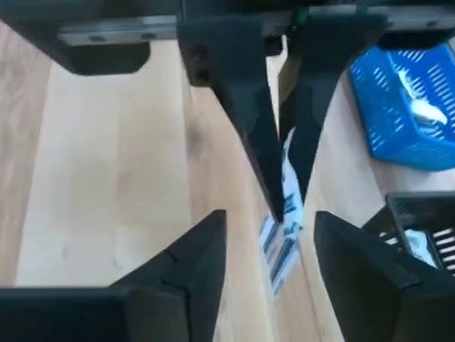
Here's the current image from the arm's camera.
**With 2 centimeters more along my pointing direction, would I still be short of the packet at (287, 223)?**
No

